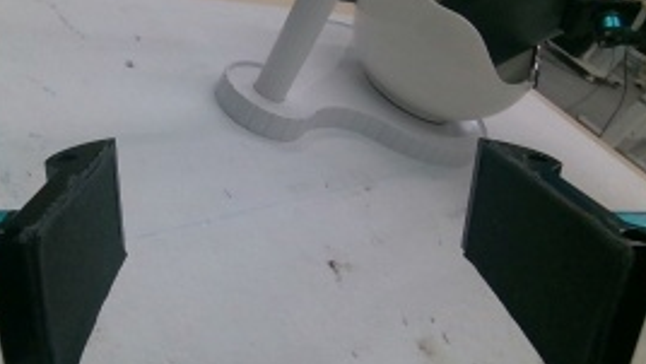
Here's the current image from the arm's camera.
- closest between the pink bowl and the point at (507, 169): can't see any pink bowl
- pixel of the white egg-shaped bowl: (418, 49)
